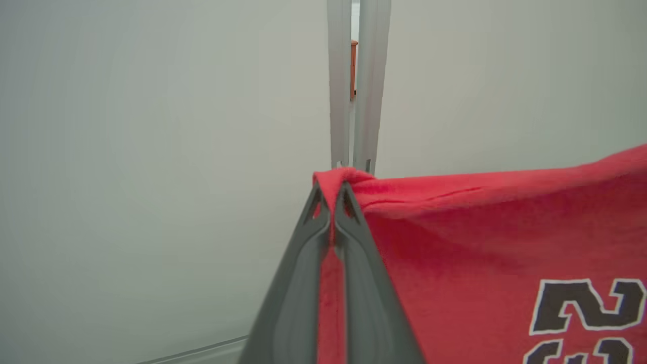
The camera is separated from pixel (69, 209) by 12.9 inches.
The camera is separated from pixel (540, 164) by 19.2 inches.
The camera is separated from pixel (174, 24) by 10.2 inches.
